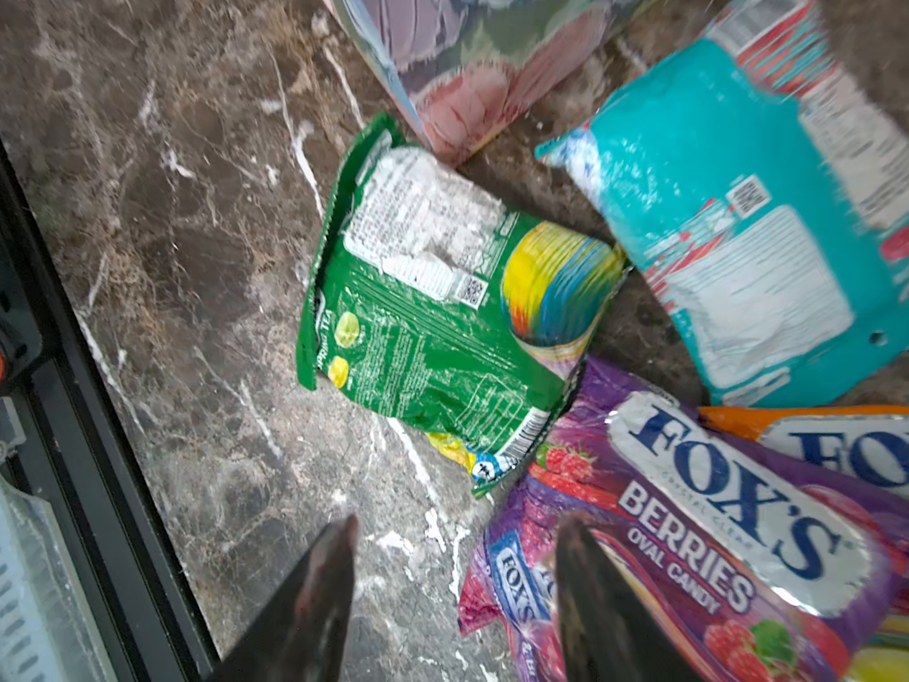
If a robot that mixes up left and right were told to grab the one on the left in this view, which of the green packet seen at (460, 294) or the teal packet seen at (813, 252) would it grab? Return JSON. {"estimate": "the teal packet"}
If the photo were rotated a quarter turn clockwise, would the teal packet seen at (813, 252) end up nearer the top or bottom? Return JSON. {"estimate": "bottom"}
